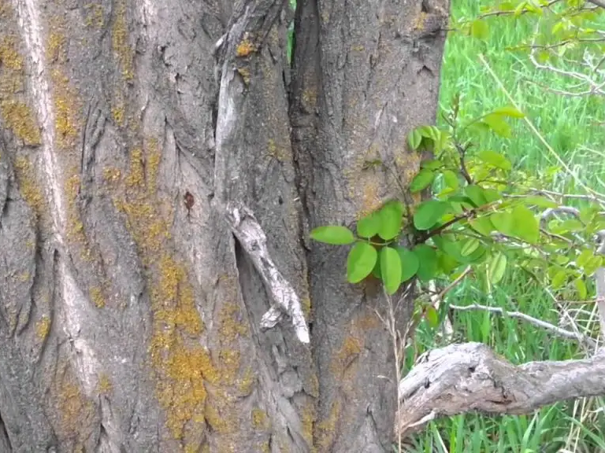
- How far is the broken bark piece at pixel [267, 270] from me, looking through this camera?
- roughly 37.0 in
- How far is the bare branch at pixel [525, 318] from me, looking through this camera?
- roughly 64.2 in
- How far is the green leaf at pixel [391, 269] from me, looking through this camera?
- roughly 38.2 in
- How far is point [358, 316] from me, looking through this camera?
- roughly 41.9 in
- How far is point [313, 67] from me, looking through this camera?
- roughly 39.3 in
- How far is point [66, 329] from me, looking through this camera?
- roughly 38.8 in
